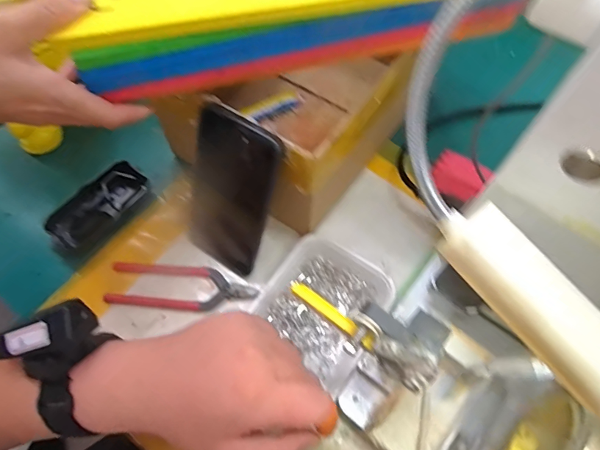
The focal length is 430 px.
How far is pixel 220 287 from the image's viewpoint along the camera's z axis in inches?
16.51

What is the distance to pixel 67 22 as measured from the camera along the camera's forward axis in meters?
0.276

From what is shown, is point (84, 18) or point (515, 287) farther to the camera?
point (84, 18)

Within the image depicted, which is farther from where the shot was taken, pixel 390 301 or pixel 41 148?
pixel 41 148

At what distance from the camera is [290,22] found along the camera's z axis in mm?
304

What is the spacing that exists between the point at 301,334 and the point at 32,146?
14.53 inches

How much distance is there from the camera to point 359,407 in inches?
14.15

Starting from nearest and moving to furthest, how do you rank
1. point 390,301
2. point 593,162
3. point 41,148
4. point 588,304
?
point 588,304
point 593,162
point 390,301
point 41,148

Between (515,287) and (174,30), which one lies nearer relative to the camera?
(515,287)

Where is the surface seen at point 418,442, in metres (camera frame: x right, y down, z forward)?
(0.091, 0.167, 0.336)

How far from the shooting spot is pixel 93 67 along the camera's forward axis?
0.293 meters

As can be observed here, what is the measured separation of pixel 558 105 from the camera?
0.201m

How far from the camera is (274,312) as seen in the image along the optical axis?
0.405 m

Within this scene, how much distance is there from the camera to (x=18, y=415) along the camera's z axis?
315 millimetres

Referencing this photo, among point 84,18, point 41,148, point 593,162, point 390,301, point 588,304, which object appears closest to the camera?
point 588,304

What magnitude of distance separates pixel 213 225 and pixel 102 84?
162 millimetres

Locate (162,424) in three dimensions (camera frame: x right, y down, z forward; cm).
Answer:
(-9.2, 13.4, 28.6)

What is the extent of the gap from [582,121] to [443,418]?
9.88 inches

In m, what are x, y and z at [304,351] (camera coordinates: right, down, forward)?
(0.004, 0.116, 0.396)

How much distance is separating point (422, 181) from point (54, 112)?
259mm

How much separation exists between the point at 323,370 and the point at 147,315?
17.5 cm

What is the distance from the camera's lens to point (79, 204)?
1.472ft

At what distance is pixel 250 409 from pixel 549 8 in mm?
263
